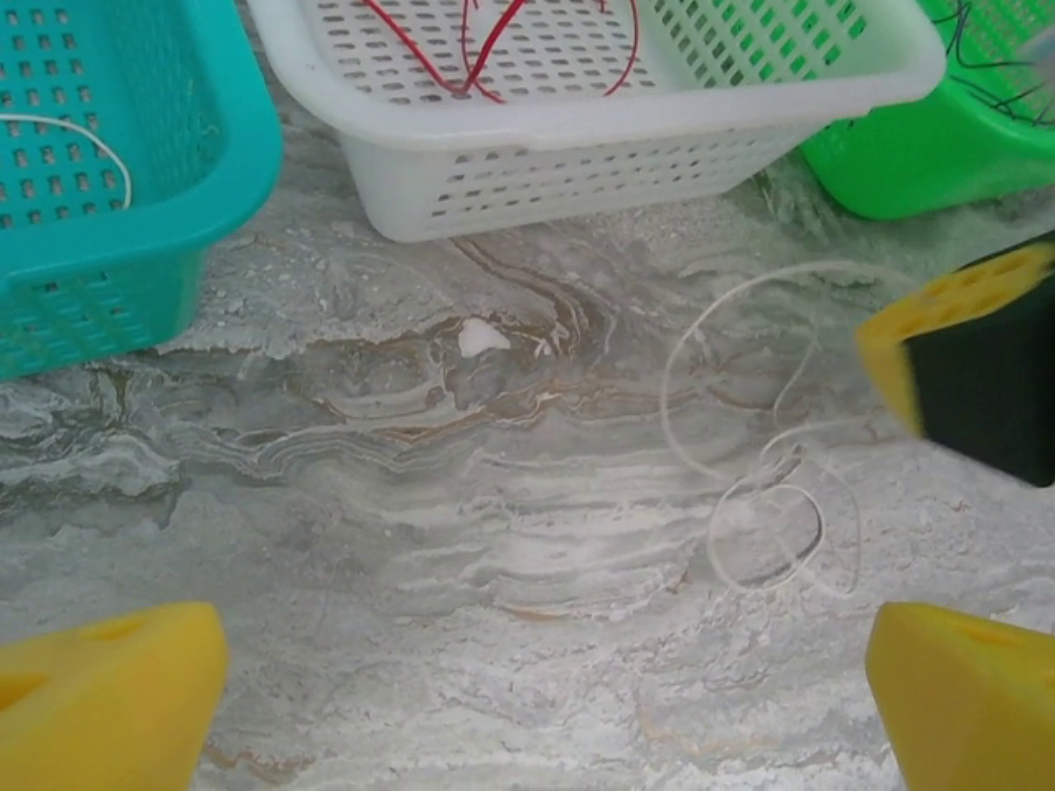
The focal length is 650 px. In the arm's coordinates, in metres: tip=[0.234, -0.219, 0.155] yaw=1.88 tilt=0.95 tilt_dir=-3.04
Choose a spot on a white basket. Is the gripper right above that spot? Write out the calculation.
White basket: at (437, 177)
Going straight down, the gripper lands at: (428, 688)
Error right in the image ~ -0.017 m
Error up in the image ~ 0.153 m
Image right, in the arm's axes = (cos(yaw), sin(yaw)) = (cos(1.88), sin(1.88)) = (-0.304, 0.953)
Image up, in the arm's axes = (-sin(yaw), cos(yaw)) = (-0.953, -0.304)
Move = error right * image right + error up * image up = -0.017 * (-0.304, 0.953) + 0.153 * (-0.953, -0.304) = (-0.141, -0.063) m
New position = tip + move = (0.234, -0.219) + (-0.141, -0.063) = (0.093, -0.282) m
Distance to move = sqrt((-0.141)**2 + (-0.063)**2) = 0.154 m
Lined up (within 0.02 m)? 0.154 >= 0.02, so no
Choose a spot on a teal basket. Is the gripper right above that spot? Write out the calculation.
Teal basket: at (159, 78)
Going straight down, the gripper lands at: (428, 688)
Error right in the image ~ -0.110 m
Error up in the image ~ 0.178 m
Image right, in the arm's axes = (cos(yaw), sin(yaw)) = (cos(1.88), sin(1.88)) = (-0.304, 0.953)
Image up, in the arm's axes = (-sin(yaw), cos(yaw)) = (-0.953, -0.304)
Move = error right * image right + error up * image up = -0.110 * (-0.304, 0.953) + 0.178 * (-0.953, -0.304) = (-0.136, -0.159) m
New position = tip + move = (0.234, -0.219) + (-0.136, -0.159) = (0.098, -0.378) m
Distance to move = sqrt((-0.136)**2 + (-0.159)**2) = 0.209 m
Lined up (within 0.02 m)? 0.209 >= 0.02, so no
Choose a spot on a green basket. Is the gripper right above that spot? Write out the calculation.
Green basket: at (976, 140)
Going straight down, the gripper lands at: (428, 688)
Error right in the image ~ 0.206 m
Error up in the image ~ 0.212 m
Image right, in the arm's axes = (cos(yaw), sin(yaw)) = (cos(1.88), sin(1.88)) = (-0.304, 0.953)
Image up, in the arm's axes = (-sin(yaw), cos(yaw)) = (-0.953, -0.304)
Move = error right * image right + error up * image up = 0.206 * (-0.304, 0.953) + 0.212 * (-0.953, -0.304) = (-0.265, 0.132) m
New position = tip + move = (0.234, -0.219) + (-0.265, 0.132) = (-0.031, -0.087) m
Distance to move = sqrt((-0.265)**2 + 0.132**2) = 0.296 m
Lined up (within 0.02 m)? 0.296 >= 0.02, so no
